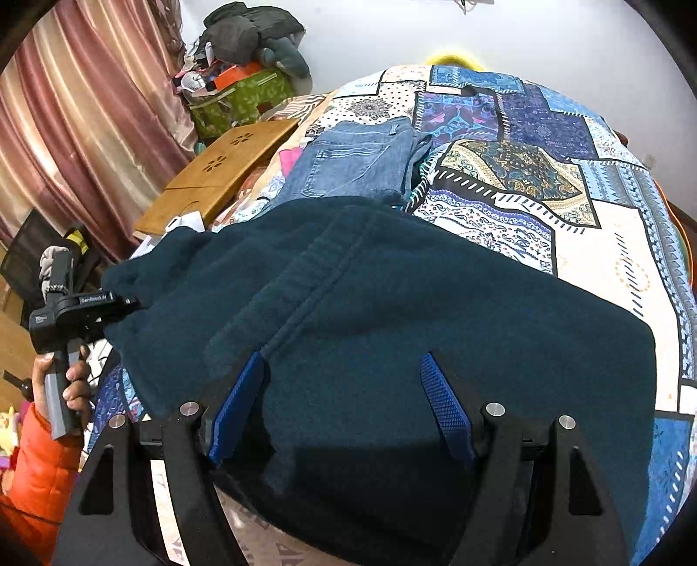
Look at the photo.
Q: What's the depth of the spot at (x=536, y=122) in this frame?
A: The spot at (x=536, y=122) sits about 358mm away.
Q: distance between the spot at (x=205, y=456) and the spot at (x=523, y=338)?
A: About 150mm.
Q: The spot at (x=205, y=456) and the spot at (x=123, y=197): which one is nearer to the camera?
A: The spot at (x=205, y=456) is in front.
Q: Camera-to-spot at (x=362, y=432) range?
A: Somewhere near 103mm.
